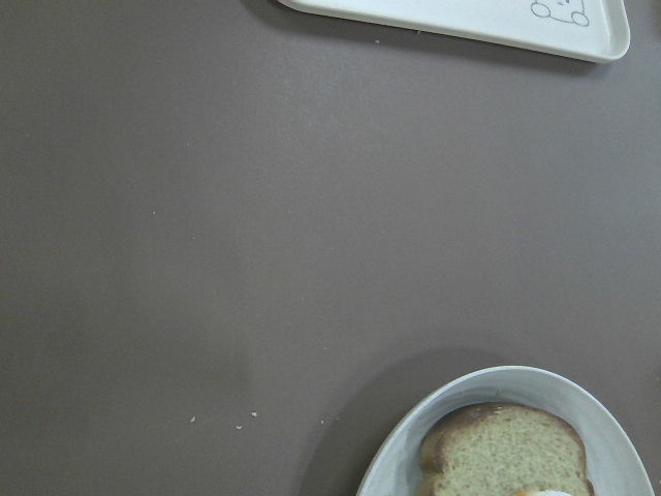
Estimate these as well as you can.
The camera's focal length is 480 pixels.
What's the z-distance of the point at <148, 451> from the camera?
Approximately 21.2 centimeters
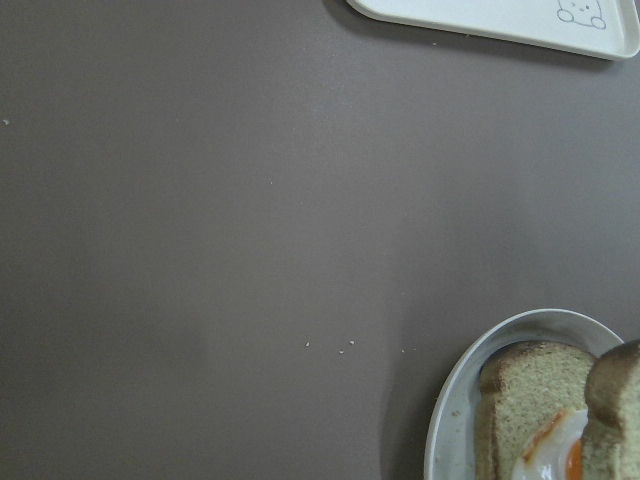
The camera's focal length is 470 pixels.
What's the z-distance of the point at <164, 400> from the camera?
Approximately 23.8 centimeters
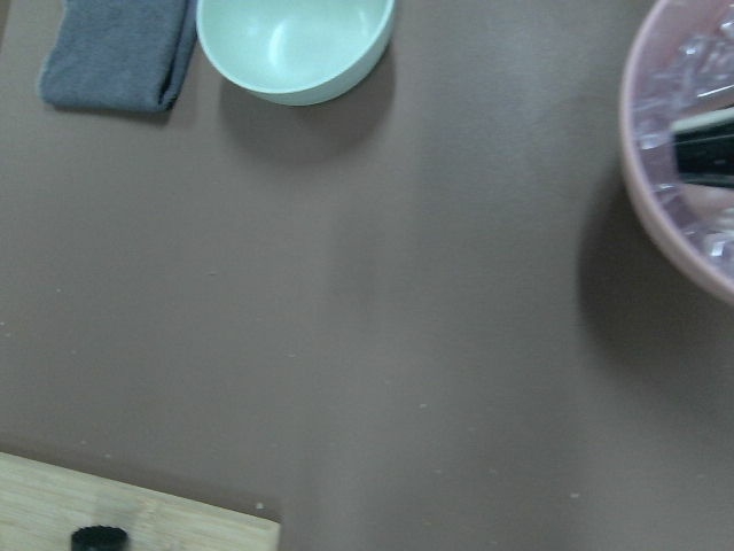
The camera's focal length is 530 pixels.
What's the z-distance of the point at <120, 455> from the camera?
Approximately 37.0 centimeters
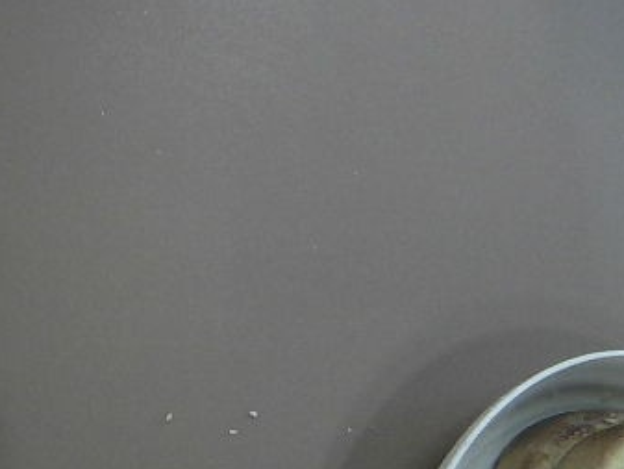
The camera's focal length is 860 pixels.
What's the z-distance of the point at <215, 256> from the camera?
Approximately 28.1 centimeters
